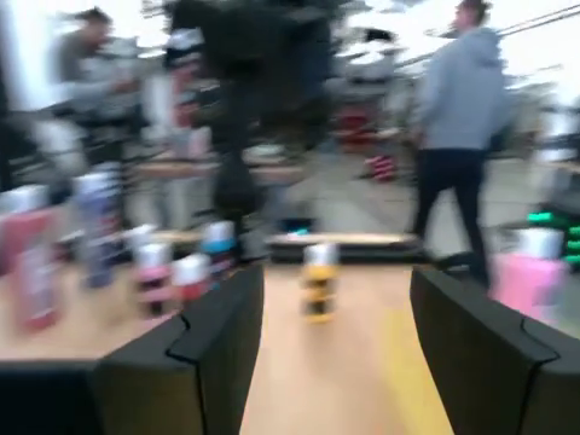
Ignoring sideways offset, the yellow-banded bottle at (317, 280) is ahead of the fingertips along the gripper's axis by 0.336 meters.
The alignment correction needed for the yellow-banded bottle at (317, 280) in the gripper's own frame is 0.003 meters right and 0.195 meters down.
